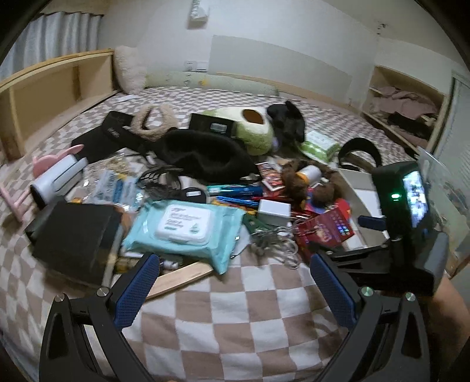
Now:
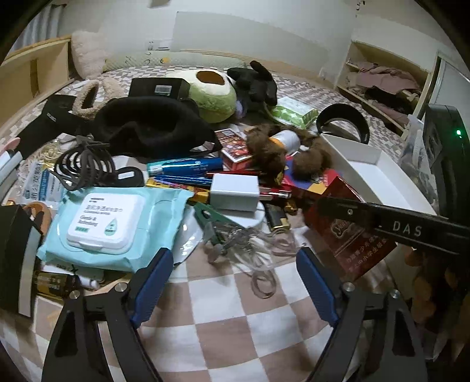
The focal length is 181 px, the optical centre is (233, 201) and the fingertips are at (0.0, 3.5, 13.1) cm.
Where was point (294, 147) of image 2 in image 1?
[316, 179]
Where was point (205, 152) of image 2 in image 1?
[250, 181]
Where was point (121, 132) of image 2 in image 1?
[184, 158]
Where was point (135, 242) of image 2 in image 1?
[212, 239]
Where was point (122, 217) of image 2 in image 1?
[202, 223]
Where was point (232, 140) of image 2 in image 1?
[270, 172]
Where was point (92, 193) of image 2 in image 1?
[172, 204]
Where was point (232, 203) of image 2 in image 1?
[272, 220]
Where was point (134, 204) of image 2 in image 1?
[209, 215]
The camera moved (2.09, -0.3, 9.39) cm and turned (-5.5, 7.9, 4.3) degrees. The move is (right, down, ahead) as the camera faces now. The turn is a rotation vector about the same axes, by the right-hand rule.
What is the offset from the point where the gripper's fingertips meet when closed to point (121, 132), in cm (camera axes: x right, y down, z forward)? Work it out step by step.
Same point in image 1: (184, 158)
Lens distortion: too large to triangulate
Depth ≈ 21.5 cm
Right of the camera ≈ -16.4 cm
Down from the camera ≈ -10.2 cm
Offset = (right, down, depth) - fingertips = (-16.4, -10.2, 21.5) - (0.0, 3.5, 13.1) = (-16.4, -13.7, 8.4) cm
If I closed now, would that point be between the fingertips? no
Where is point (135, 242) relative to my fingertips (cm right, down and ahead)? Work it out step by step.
Same point in image 1: (212, 239)
Lens distortion: too large to triangulate
Depth ≈ 11.9 cm
Right of the camera ≈ -7.3 cm
Down from the camera ≈ 3.1 cm
Offset = (right, down, depth) - fingertips = (-7.3, 3.1, 11.9) - (0.0, 3.5, 13.1) = (-7.3, -0.4, -1.2) cm
If I closed now, would that point be between the fingertips? no
